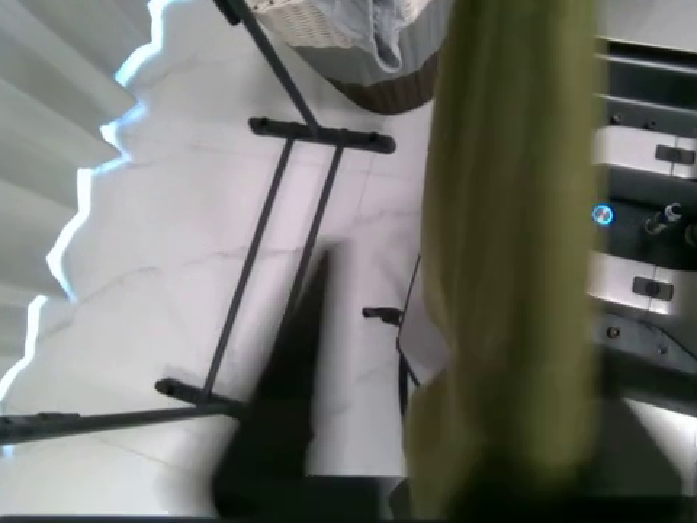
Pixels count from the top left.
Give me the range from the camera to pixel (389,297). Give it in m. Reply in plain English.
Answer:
Approximately 1.119 metres.
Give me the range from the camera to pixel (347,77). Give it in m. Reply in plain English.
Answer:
The depth is 1.057 metres.
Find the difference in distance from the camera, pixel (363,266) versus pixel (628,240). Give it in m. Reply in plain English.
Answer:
by 0.807 metres
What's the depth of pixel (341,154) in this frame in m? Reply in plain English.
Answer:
Estimated at 1.245 metres.
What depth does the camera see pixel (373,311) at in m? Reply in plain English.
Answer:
I'd say 1.121 metres.
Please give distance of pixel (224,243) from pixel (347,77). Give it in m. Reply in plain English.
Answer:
I'd say 0.533 metres.
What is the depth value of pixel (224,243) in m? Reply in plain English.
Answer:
Roughly 1.270 metres from the viewpoint.
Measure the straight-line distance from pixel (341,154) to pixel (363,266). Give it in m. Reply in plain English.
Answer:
Estimated: 0.312 metres.
